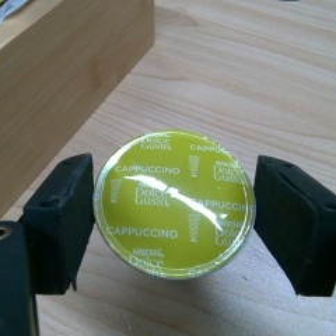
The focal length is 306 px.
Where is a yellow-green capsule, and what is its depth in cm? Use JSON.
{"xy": [173, 203], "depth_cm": 8.5}
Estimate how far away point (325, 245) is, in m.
0.070
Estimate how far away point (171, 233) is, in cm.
8.2
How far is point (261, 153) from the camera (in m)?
0.175
